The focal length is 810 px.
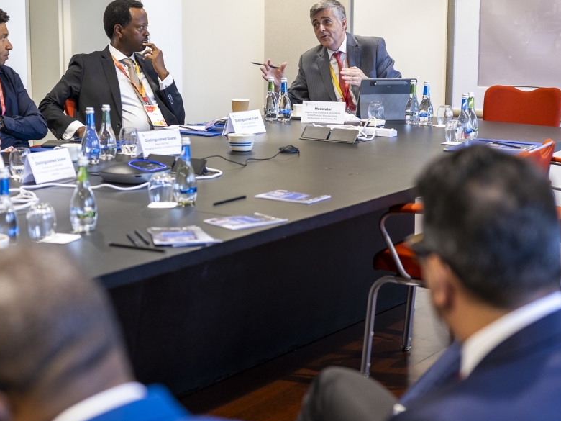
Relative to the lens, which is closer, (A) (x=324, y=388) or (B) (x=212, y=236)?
(A) (x=324, y=388)

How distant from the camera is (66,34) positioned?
7396mm

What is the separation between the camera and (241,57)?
744cm

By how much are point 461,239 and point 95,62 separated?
415cm

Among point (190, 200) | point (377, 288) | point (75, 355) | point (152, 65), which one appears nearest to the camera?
point (75, 355)

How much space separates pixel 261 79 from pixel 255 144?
3580mm

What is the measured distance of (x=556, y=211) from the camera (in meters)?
1.03

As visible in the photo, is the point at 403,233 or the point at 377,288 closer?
the point at 377,288

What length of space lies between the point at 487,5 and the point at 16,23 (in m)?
3.70

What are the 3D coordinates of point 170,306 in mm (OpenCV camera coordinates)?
(-384, 333, 2822)

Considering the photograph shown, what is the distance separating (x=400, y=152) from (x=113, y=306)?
1.61 meters

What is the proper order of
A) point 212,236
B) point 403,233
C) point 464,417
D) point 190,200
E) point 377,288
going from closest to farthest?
point 464,417 → point 212,236 → point 190,200 → point 377,288 → point 403,233

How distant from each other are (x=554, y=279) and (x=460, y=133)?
305 centimetres

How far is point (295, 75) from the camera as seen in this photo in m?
7.16

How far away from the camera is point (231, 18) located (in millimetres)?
7410

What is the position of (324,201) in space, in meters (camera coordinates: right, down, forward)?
(0.14, -0.03, 2.54)

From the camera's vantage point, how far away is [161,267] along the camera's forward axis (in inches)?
73.8

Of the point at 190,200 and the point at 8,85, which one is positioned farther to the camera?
the point at 8,85

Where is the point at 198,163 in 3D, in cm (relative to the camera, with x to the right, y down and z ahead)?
(-30, -17, 296)

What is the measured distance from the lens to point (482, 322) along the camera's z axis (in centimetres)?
103

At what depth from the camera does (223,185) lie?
9.23 ft

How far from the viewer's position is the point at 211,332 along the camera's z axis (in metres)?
3.03

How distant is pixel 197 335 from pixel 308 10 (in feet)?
15.2
